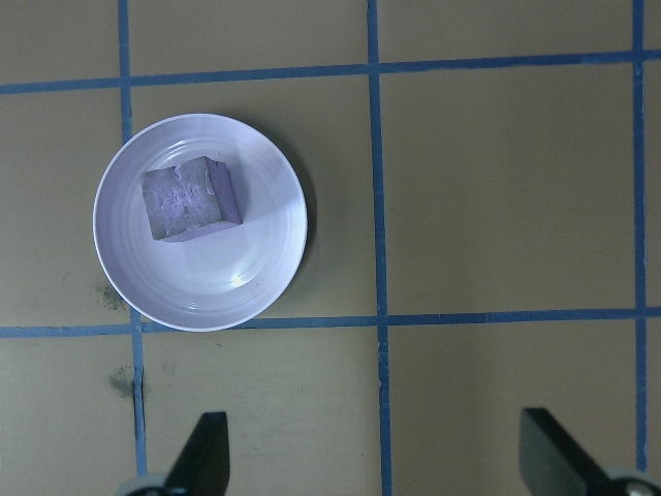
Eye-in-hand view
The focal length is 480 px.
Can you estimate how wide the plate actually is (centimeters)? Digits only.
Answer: 19.6
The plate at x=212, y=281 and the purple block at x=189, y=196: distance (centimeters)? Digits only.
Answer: 9.5
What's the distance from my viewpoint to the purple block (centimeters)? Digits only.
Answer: 40.1
